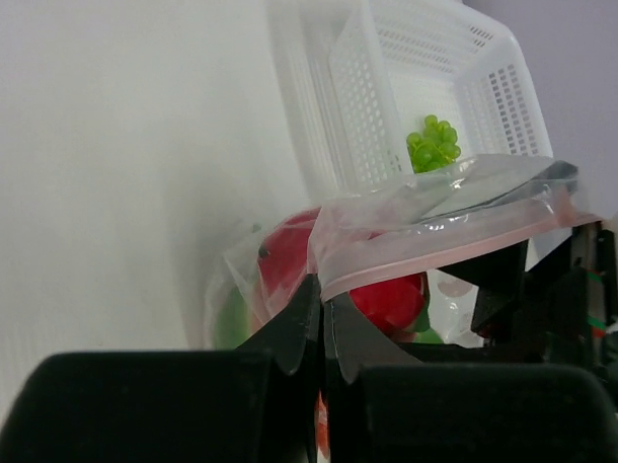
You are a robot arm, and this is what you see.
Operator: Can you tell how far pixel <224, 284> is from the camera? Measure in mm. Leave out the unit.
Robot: 344
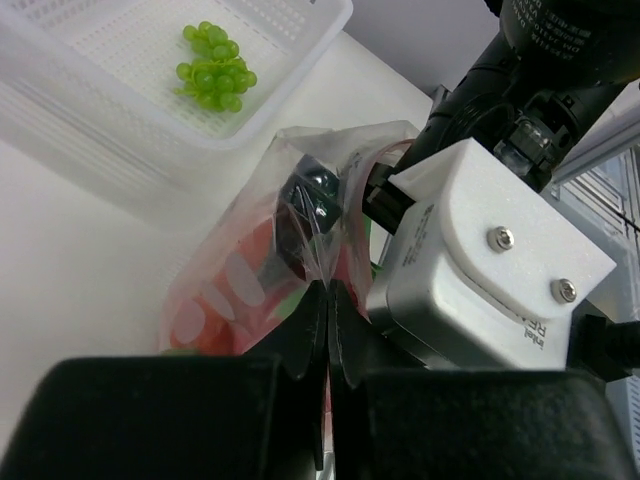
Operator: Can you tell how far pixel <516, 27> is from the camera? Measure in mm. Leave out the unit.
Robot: 136
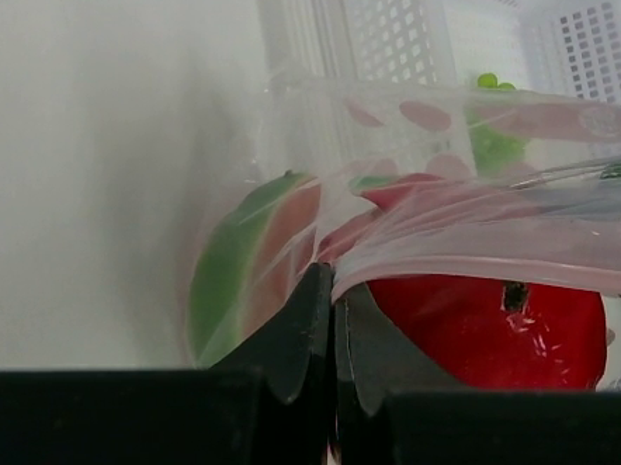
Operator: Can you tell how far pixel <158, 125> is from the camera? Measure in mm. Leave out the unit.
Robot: 296
